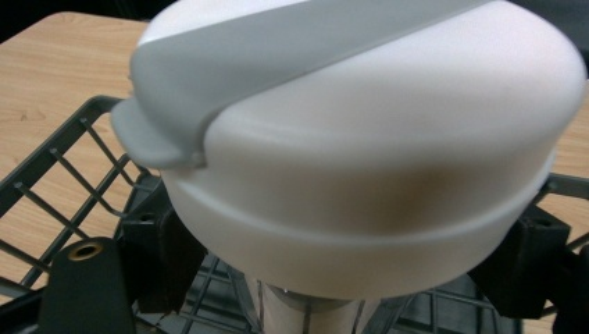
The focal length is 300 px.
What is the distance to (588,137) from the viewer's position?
0.268 metres

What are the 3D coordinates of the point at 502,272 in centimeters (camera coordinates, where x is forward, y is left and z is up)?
(7.2, -5.0, -2.5)

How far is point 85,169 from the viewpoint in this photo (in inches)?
10.07

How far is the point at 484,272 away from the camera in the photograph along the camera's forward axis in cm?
7.8

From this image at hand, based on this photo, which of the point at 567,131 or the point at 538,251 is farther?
the point at 567,131

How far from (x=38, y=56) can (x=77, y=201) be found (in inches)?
10.02

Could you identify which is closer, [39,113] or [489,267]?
[489,267]

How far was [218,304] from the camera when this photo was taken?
0.174 meters

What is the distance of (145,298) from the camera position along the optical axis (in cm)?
7.1

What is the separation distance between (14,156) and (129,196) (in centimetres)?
13.2

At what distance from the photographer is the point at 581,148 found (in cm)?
25.9

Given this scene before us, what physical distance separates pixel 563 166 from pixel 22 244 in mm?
420

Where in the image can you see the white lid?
(361, 132)

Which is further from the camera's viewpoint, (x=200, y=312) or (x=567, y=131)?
(x=567, y=131)

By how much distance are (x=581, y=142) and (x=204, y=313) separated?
1.094 ft

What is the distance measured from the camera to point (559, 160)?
251 millimetres

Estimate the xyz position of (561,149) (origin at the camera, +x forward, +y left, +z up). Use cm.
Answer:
(25.8, -23.1, 1.5)

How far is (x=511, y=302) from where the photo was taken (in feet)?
0.231
